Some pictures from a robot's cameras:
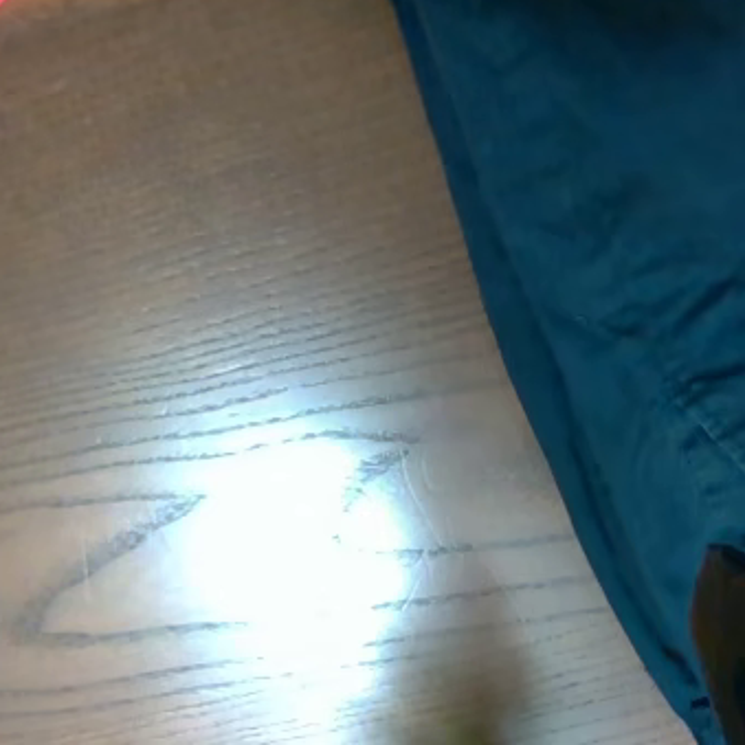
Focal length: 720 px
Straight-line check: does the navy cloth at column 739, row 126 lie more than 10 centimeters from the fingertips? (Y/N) Y
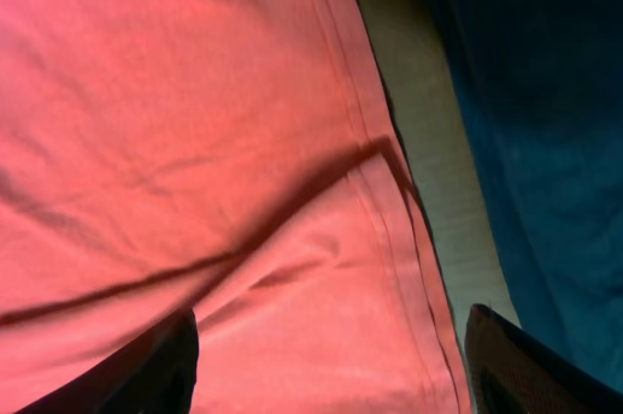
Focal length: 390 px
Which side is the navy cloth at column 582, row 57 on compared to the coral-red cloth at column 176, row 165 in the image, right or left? Right
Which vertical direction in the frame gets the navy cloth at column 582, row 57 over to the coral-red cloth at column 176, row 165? Down
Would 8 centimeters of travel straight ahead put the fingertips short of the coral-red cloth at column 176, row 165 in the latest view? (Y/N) Y
